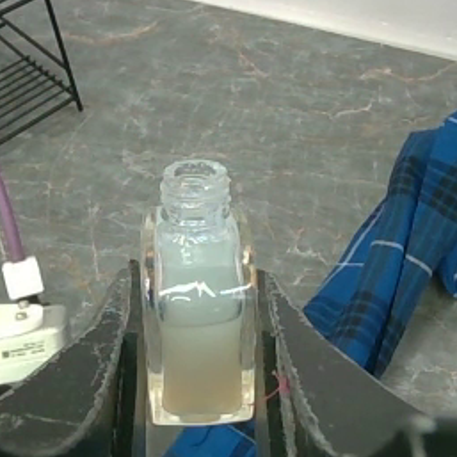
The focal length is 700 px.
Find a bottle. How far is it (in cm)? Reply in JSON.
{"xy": [201, 331], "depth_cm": 12.5}
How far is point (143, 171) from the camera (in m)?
0.654
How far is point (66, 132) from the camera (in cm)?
70.1
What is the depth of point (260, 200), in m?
0.621
